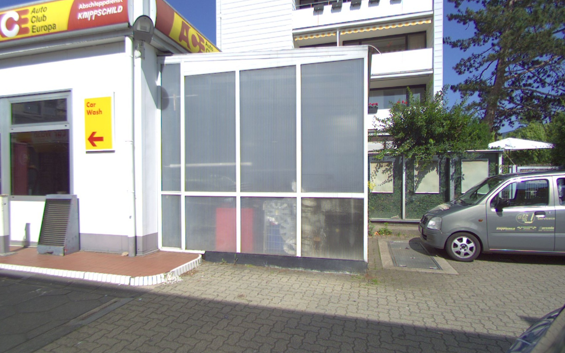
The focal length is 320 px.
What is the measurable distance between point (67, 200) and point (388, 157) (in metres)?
7.79

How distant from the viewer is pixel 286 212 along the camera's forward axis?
5.31m

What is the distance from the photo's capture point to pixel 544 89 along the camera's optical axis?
16405mm

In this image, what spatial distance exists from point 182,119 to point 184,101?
0.99ft

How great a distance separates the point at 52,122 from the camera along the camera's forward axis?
5795mm

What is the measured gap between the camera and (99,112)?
5.64 m

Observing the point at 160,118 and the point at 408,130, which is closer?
the point at 160,118

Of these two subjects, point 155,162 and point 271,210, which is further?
point 155,162

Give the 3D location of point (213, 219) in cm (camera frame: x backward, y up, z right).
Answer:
(-558, -72, -122)

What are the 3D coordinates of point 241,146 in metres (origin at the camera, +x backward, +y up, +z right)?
(-5.44, 0.48, -0.71)

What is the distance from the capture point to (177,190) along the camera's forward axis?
5.74 m

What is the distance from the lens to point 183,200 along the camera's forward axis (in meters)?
5.67

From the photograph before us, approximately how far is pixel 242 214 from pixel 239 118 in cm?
157

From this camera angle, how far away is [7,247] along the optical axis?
604cm

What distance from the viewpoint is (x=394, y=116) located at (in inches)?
342

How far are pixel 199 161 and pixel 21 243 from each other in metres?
3.97

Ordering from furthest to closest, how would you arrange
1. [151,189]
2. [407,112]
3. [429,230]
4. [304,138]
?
[407,112]
[429,230]
[151,189]
[304,138]

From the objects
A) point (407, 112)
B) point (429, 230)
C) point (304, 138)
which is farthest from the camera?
point (407, 112)

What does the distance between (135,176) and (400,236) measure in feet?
21.2

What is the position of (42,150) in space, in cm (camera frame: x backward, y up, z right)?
(-788, 64, -606)

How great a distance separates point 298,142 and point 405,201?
209 inches

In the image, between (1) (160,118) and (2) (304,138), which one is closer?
(2) (304,138)

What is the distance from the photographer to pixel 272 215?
5.36m
